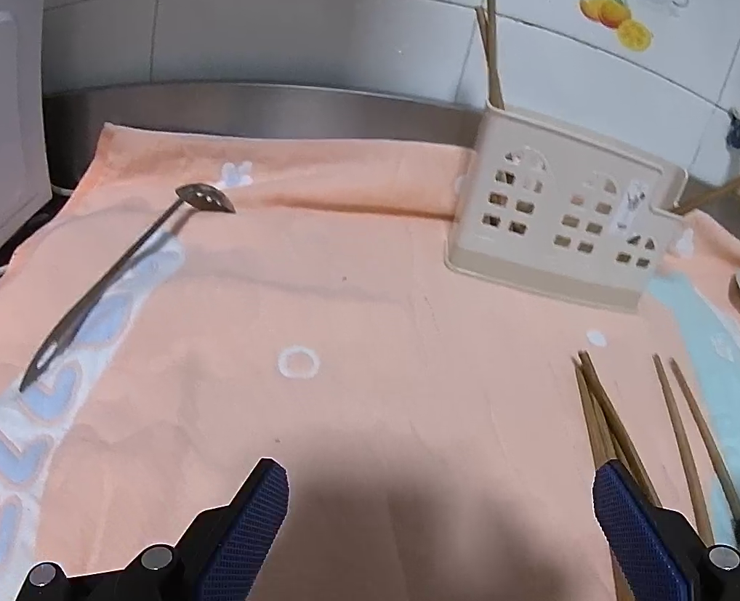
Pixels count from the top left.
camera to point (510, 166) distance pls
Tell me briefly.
Depth: 31.9 cm.
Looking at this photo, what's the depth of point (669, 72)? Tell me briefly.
Somewhere near 39.2 cm.
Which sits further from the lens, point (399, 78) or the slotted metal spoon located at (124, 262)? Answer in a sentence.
That would be point (399, 78).
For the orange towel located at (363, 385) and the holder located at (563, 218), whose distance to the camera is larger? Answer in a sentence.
The holder lies farther out.
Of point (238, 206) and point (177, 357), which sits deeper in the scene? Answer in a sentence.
Point (238, 206) is farther.
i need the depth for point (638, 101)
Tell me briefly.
About 42.0 cm.
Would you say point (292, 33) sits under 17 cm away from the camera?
No
